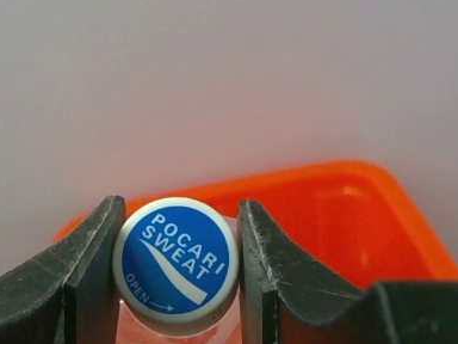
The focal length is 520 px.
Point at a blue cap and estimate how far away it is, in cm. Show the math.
Position in the image: (177, 250)
Edge pixels: (176, 197), (176, 335)
Size in the image = 335 - 197 = 138 px
Physical size ~ 3.0 cm
Depth = focal length * physical size / size in the image = 520 * 3.0 / 138 = 11.3 cm
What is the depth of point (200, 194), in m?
0.473
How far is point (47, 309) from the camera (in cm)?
7.1
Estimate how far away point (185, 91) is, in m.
0.441
